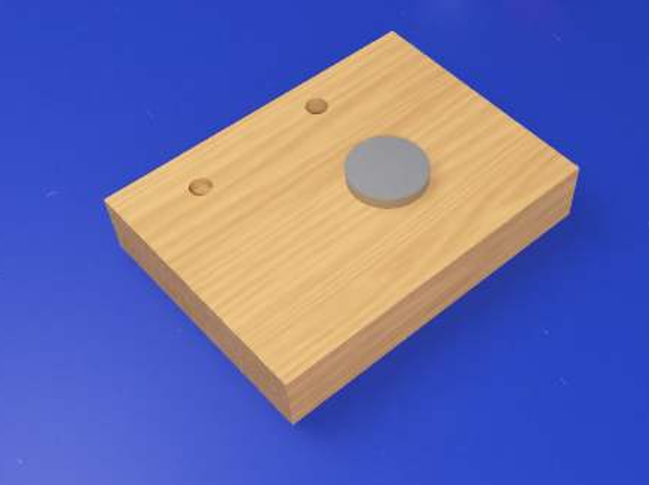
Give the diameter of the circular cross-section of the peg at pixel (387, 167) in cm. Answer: about 4.3 centimetres
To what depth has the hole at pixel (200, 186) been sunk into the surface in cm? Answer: about 0.6 centimetres
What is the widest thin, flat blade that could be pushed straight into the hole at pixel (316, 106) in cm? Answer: about 1.2 centimetres
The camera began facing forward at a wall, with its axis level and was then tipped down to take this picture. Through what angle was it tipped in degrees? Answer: about 51°
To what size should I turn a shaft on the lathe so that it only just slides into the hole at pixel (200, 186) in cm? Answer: about 1.2 centimetres
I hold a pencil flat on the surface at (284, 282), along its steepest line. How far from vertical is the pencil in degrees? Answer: about 90°
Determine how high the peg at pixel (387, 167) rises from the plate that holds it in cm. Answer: about 0.7 centimetres
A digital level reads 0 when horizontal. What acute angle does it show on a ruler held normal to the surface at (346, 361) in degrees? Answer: about 0°
